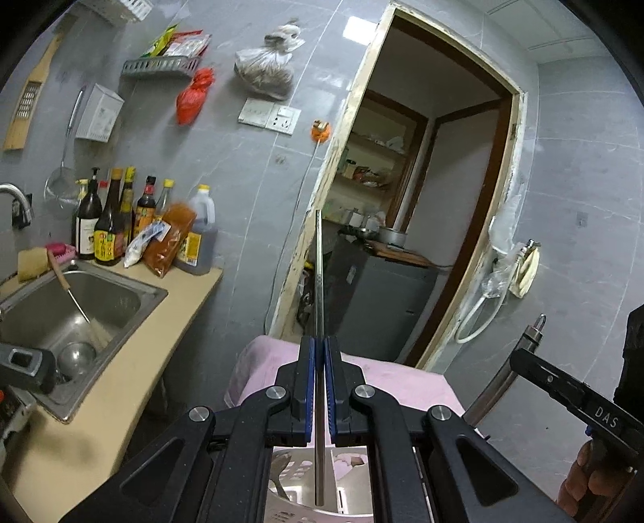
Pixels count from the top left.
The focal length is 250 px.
What's the depth to the beige counter located at (120, 386)? Answer in inches. 9.7 inches.
Is it pixel (428, 393) or pixel (468, 192) that's closer to the camera? Pixel (428, 393).
How long would a straight line from pixel (168, 284) to the beige counter located at (120, 386) be? Answer in inches. 13.8 inches.
At what distance from the camera does pixel (200, 250) appear? Answer in inches. 24.6 inches.
I want to know how far pixel (428, 393) is from pixel (468, 192). Answer in inches. 47.3 inches.
Estimate depth: pixel (168, 284). Answer in inches. 21.6 inches.
What is the distance between the camera and pixel (487, 159)? Answer in inches. 40.3 inches.
